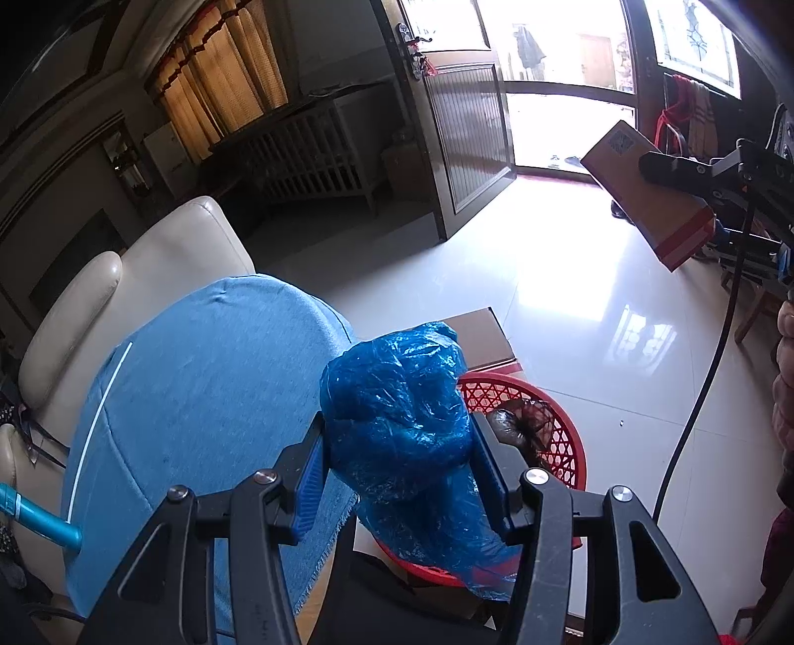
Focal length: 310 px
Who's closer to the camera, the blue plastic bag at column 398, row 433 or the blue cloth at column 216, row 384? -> The blue plastic bag is closer.
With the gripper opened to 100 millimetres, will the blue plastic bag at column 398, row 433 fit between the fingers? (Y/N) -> Y.
